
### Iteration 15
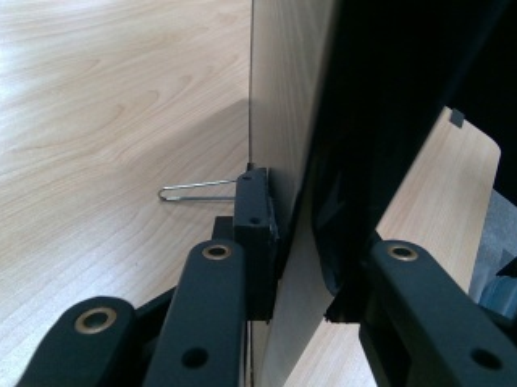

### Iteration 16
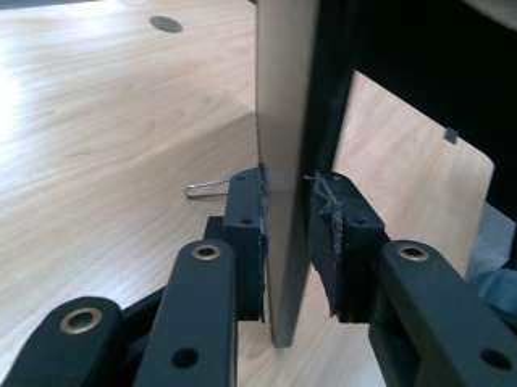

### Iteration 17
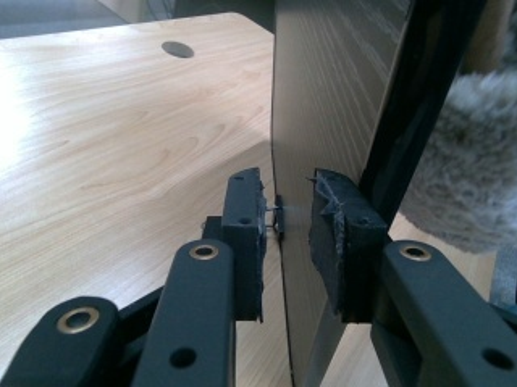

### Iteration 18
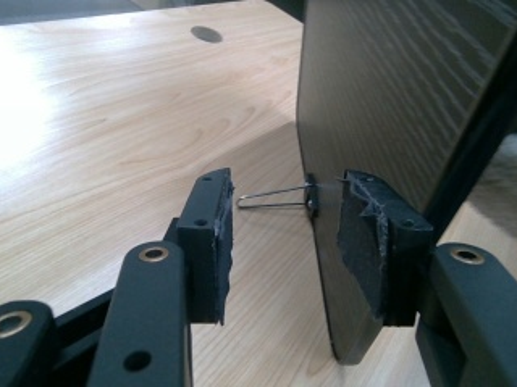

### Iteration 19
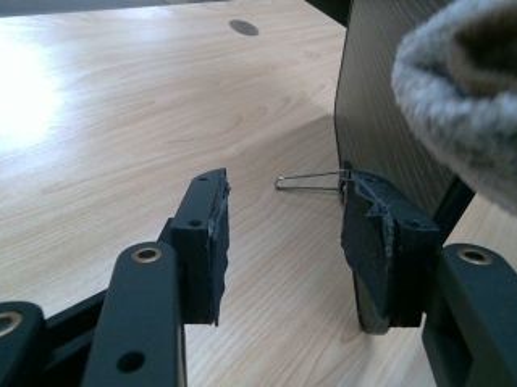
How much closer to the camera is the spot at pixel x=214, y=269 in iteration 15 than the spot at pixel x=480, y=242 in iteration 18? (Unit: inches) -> 12.8
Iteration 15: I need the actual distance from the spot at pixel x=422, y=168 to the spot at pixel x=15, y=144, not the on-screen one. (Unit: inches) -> 16.3
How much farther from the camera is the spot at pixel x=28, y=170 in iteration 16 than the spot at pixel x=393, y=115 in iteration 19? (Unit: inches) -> 2.0
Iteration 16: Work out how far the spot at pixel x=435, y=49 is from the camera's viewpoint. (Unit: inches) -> 34.4
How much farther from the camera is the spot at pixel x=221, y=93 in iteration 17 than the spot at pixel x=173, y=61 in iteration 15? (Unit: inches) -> 4.0
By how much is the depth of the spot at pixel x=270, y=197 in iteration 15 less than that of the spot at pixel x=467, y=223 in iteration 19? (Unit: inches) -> 11.6
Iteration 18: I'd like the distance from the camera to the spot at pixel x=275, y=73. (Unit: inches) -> 20.2
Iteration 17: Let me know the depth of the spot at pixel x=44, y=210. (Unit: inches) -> 10.7
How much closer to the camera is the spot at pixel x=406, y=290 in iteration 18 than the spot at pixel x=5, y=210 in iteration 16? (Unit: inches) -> 6.8
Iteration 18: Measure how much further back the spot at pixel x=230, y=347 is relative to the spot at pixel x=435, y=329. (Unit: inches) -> 6.3
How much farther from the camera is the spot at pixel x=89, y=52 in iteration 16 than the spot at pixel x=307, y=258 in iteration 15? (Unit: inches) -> 13.4
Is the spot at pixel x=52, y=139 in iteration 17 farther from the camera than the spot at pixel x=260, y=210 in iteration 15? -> Yep.
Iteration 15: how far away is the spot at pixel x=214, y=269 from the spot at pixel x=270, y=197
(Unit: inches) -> 1.3
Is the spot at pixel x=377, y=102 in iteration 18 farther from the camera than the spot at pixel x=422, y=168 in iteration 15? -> Nope.
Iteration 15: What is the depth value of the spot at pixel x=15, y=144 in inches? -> 10.1
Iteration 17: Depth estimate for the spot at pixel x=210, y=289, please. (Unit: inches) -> 2.5
